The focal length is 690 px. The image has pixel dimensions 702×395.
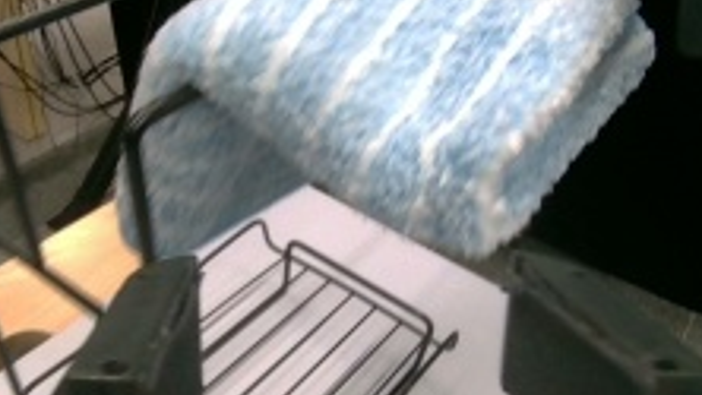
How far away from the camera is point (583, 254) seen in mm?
1362

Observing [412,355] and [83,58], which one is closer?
[412,355]

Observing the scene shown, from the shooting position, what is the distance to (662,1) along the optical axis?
1057 millimetres

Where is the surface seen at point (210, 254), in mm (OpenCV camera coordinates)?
(-100, 41, 479)

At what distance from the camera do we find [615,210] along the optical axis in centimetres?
127.7

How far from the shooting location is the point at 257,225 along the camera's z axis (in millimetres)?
516

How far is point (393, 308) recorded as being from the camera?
1.539 ft

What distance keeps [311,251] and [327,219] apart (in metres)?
0.073

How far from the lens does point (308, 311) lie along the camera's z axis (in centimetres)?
45.5

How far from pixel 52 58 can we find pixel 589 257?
132.5cm

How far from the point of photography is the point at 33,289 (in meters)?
0.461

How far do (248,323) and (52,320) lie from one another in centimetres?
13.4

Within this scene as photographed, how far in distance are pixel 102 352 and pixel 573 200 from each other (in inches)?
51.79

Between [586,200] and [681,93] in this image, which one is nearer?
[681,93]

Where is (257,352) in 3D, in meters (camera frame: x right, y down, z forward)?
(-0.059, 0.098, 0.422)

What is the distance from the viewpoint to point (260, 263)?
0.485m

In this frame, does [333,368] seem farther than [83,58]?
No

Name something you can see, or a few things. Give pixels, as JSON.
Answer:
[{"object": "towel", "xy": [403, 64]}]
